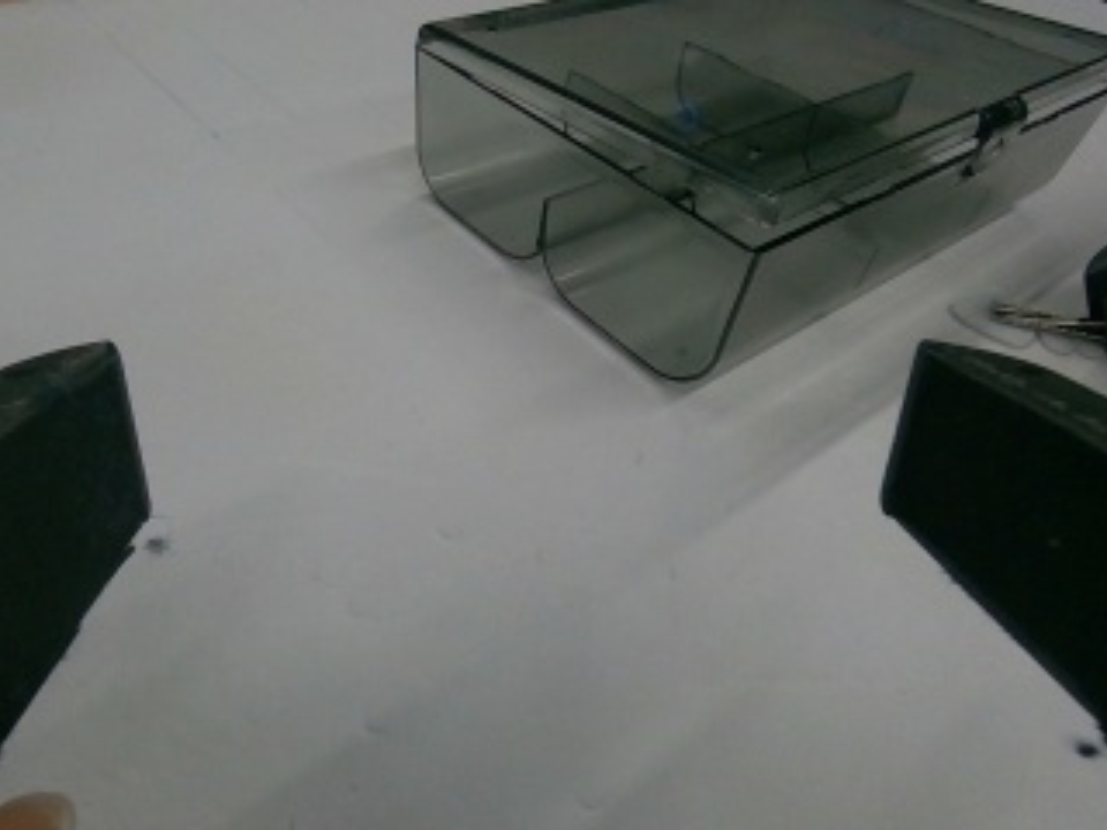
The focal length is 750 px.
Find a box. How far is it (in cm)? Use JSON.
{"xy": [745, 102], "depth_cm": 27.1}
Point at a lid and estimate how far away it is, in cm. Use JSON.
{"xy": [887, 84], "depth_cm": 27.0}
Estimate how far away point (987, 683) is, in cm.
14.0
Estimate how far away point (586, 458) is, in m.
0.169
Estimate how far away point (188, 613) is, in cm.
13.6
